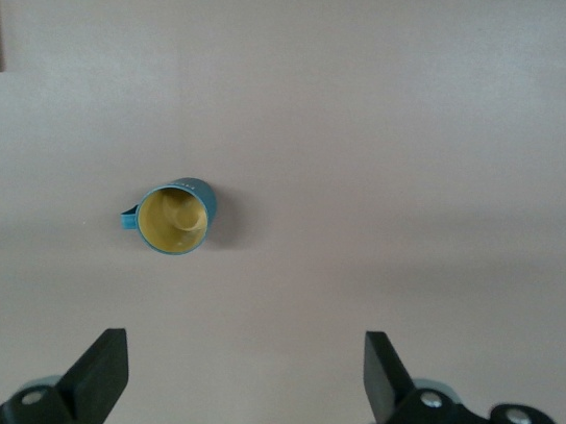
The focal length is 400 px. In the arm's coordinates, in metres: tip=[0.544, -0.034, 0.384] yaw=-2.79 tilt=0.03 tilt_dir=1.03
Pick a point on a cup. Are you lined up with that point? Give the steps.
Cup: at (173, 217)
Spot straight below the gripper: (273, 198)
Error right in the image ≈ -0.136 m
Error up in the image ≈ -0.025 m
Image right, in the arm's axes = (cos(yaw), sin(yaw)) = (cos(-2.79), sin(-2.79)) = (-0.939, -0.344)
Image up, in the arm's axes = (-sin(yaw), cos(yaw)) = (0.344, -0.939)
Move = error right × image right + error up × image up = -0.136 × (-0.939, -0.344) + (-0.025) × (0.344, -0.939) = (0.119, 0.070) m
New position = tip + move = (0.544, -0.034) + (0.119, 0.070) = (0.663, 0.036) m
Length of the move = √(0.119² + 0.070²) = 0.138 m
Lined up (within 0.02 m)? 0.138 ≥ 0.02, so no
